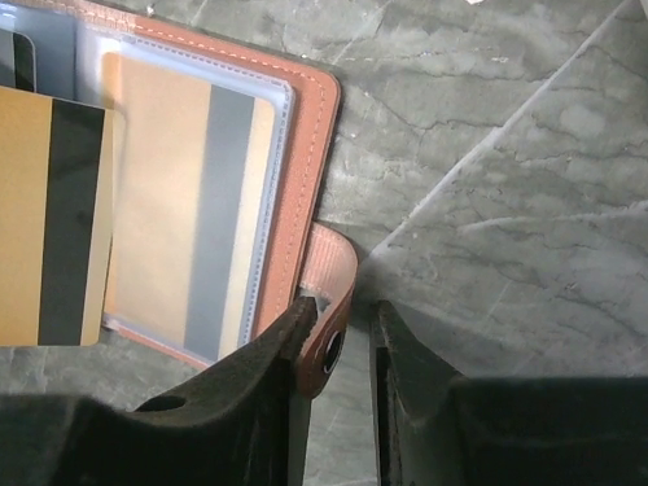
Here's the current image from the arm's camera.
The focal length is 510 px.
The depth gap between point [428, 243] and the farther point [196, 290] is twenty-three millimetres.
distance from point [178, 173] to point [327, 204] is roughly forty-three millimetres
Point [288, 397] is at a depth of one hundred eleven millimetres.
From where the picture was taken, point [376, 428] is about one hundred fifty-two millimetres away.
The vector from point [104, 33] to point [196, 290] has a length of seventy-six millimetres.
Taking depth into account, point [376, 428] and point [428, 243] are fifty-nine millimetres apart.
From where the picture was taken, point [104, 33] is about one hundred forty-one millimetres away.
